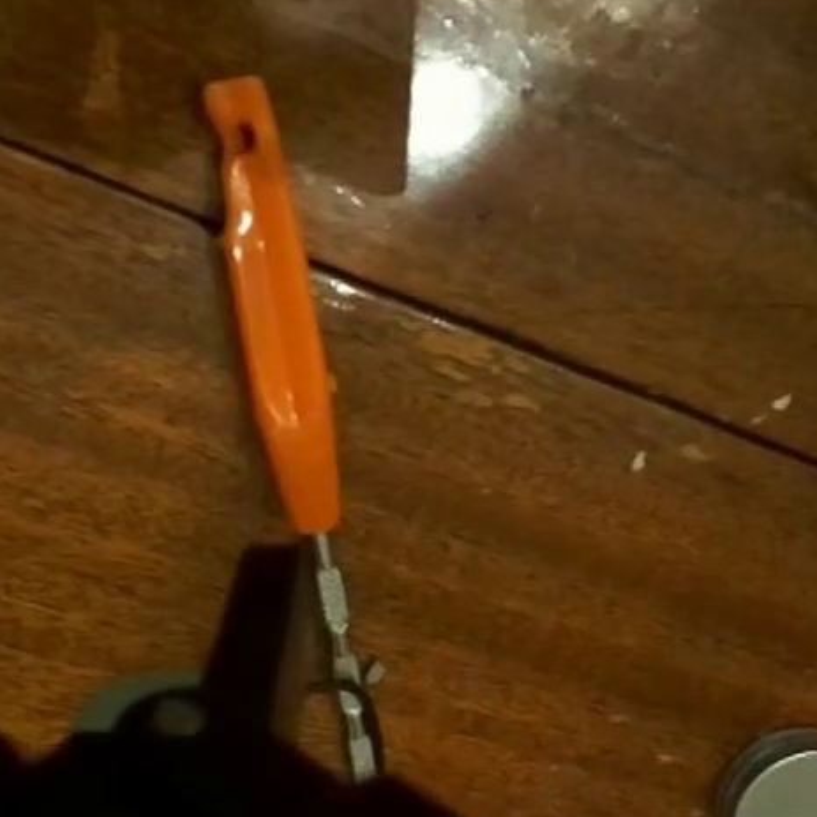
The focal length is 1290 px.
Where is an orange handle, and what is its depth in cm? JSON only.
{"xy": [263, 249], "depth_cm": 27.0}
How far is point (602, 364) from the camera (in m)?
0.316
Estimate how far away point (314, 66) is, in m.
0.271
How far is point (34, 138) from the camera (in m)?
0.264
